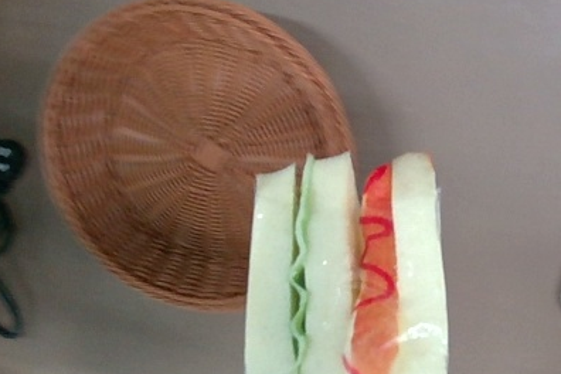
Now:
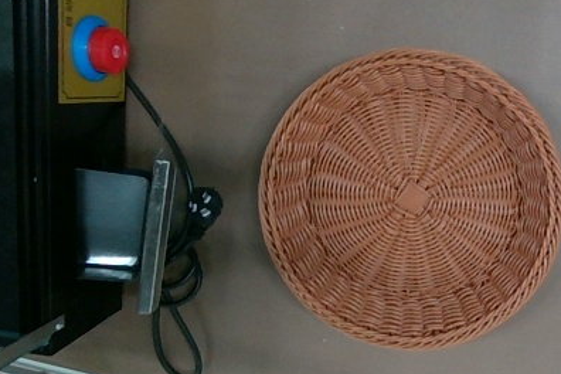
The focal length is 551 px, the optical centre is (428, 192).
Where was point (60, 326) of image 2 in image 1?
out of view
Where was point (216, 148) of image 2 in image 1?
[15, 98]
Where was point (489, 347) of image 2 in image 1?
hidden
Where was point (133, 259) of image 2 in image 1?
out of view
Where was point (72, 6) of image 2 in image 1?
out of view
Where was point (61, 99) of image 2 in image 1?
out of view
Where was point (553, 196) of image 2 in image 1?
hidden
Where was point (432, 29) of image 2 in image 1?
out of view
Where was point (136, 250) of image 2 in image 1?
out of view
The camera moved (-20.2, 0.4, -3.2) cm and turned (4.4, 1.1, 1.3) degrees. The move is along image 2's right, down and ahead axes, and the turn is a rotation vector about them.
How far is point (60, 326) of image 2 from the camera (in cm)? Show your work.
Match in image 1: out of view, so can't triangulate
Depth by eye ≈ 49.7 cm
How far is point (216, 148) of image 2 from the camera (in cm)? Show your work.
Match in image 1: (15, 98)
Lens distortion: small
With the camera's turn undone = (15, 98) rotated by (-4.4, -1.1, -1.3) degrees = (1, 150)
Shift in x = 1 - 216 = -215 px
Pixels from centre = 1 - 428 = -427 px
Depth = (focal length * move right - pixels from centre * move ahead) / shift = (551 * (-20.2) - (-427) * (-3.2)) / (-215) = (-11130.2 - 1366.4) / (-215) = -12496.6 / (-215) = 58.1 cm
